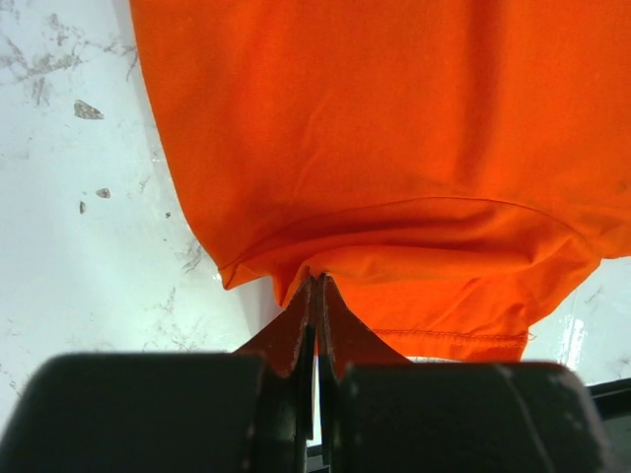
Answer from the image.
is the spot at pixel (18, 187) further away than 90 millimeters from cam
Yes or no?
yes
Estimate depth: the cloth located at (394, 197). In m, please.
0.185
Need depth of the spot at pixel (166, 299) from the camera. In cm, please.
19.0
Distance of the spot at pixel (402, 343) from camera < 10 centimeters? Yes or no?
no
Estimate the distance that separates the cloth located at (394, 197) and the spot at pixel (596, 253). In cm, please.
12.2
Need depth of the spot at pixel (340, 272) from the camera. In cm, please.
18.6
